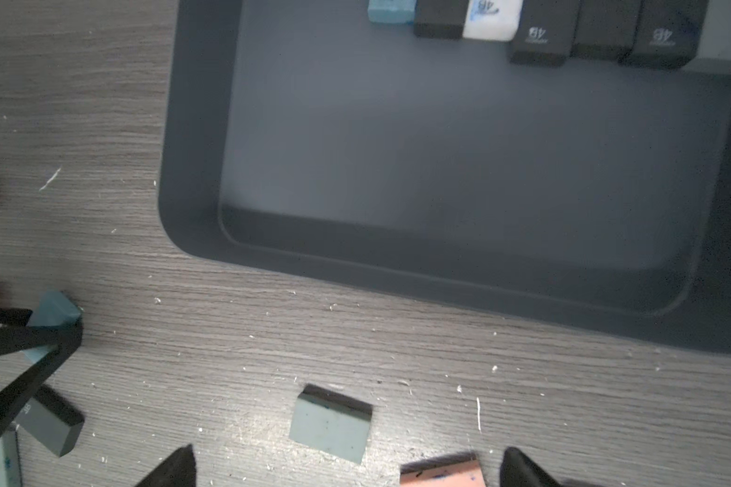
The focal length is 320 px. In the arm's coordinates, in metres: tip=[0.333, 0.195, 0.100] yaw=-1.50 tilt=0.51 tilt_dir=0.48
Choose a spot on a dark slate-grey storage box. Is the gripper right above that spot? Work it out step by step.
Dark slate-grey storage box: pixel (193, 146)
Spot straight below the gripper: (388, 377)
Gap right in the image ~ -0.099 m
Gap up in the image ~ 0.116 m
Image right, in the arm's axes = (cos(yaw), sin(yaw)) = (cos(-1.50), sin(-1.50)) = (0.071, -0.997)
Image up, in the arm's axes = (-sin(yaw), cos(yaw)) = (0.997, 0.071)
Move = gap right * image right + gap up * image up = -0.099 * (0.071, -0.997) + 0.116 * (0.997, 0.071) = (0.109, 0.107) m
Target = tip + move = (0.333, 0.195) + (0.109, 0.107) = (0.442, 0.302) m
Length of the move = sqrt(0.109**2 + 0.107**2) = 0.153 m
Lined up (within 0.02 m)? 0.153 >= 0.02, so no
